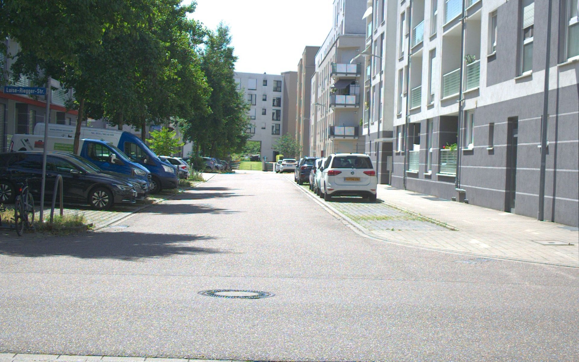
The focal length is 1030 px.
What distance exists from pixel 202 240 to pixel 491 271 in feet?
19.2

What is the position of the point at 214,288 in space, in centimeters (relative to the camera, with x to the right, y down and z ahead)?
(-77, 117, 1098)

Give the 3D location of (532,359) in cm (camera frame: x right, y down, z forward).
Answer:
(187, 139, 790)

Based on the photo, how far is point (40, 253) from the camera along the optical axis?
15.2 m

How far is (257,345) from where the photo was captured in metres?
7.90

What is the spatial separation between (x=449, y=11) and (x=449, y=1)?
0.39 meters

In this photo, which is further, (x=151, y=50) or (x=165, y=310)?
(x=151, y=50)

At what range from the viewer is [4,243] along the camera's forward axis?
54.7 feet

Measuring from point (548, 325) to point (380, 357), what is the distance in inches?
90.0

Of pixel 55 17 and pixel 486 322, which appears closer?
pixel 486 322

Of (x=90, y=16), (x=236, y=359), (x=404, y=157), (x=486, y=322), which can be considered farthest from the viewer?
(x=404, y=157)

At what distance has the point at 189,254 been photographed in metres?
15.4

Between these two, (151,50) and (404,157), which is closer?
(151,50)

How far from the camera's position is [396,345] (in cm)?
814

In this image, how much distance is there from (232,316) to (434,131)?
35015mm

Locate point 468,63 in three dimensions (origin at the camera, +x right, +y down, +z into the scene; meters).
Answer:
(6.97, -4.33, 39.76)

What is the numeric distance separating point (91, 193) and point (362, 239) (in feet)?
38.3

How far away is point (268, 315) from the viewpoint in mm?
9170

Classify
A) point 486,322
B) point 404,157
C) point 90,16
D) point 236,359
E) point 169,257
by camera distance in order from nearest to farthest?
point 236,359, point 486,322, point 169,257, point 90,16, point 404,157

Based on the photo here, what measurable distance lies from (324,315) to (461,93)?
2918 cm

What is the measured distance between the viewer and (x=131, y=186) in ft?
92.8

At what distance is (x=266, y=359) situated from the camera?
24.5 feet

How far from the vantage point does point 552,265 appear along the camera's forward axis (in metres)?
15.2
